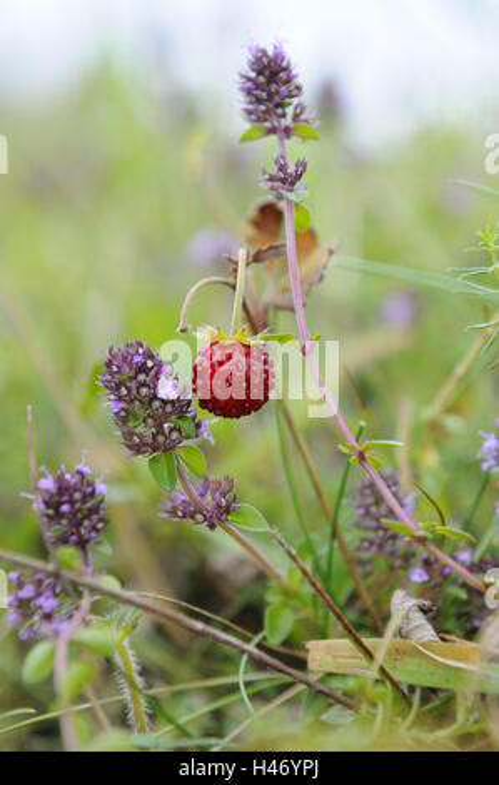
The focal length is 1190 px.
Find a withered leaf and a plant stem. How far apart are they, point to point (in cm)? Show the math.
Withered leaf: pixel (276, 251), depth ≈ 19.5 cm
Plant stem: pixel (331, 400), depth ≈ 17.4 cm
Difference across the image ≈ 2.5 cm
Depth difference = 19.5 - 17.4 = 2.1 cm
Straight-line distance = √(difference across the image² + depth difference²) = √(2.5² + 2.1²) = 3.3 cm
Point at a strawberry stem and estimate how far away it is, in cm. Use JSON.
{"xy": [239, 291], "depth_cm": 17.3}
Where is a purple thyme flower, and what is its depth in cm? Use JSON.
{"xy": [147, 400], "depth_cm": 16.8}
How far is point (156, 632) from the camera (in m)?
0.237
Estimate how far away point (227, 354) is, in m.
0.170
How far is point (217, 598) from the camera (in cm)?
24.6
